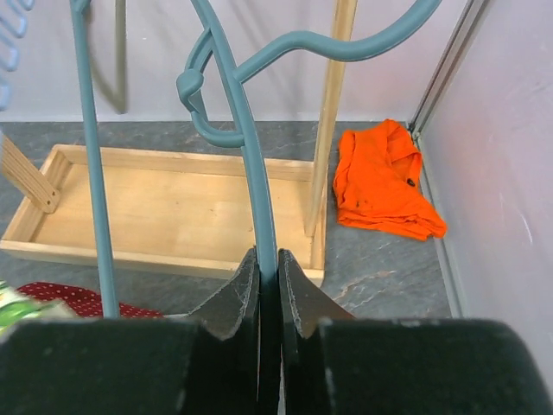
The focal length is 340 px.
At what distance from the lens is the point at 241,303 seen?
0.280ft

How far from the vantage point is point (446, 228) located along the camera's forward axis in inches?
24.56

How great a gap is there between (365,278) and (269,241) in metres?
0.52

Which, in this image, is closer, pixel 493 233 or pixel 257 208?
pixel 257 208

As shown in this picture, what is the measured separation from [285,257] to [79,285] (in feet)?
1.99

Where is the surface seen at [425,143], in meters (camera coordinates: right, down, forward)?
(0.348, -0.148, 0.774)

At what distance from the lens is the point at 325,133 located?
411mm

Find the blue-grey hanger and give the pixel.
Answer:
[261, 225]

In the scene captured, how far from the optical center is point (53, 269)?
61.7 centimetres

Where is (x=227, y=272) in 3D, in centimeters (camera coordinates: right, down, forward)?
(-8.0, 11.0, 57.6)

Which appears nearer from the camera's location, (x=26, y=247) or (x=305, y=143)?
(x=26, y=247)

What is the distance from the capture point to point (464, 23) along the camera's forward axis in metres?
0.58

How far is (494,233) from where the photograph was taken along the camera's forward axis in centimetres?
52.7

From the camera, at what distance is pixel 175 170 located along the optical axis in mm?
712

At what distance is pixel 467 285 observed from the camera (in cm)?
58.4

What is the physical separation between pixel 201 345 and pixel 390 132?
77.2 centimetres

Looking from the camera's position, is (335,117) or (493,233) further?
(493,233)

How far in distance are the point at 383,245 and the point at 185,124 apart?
0.52 meters
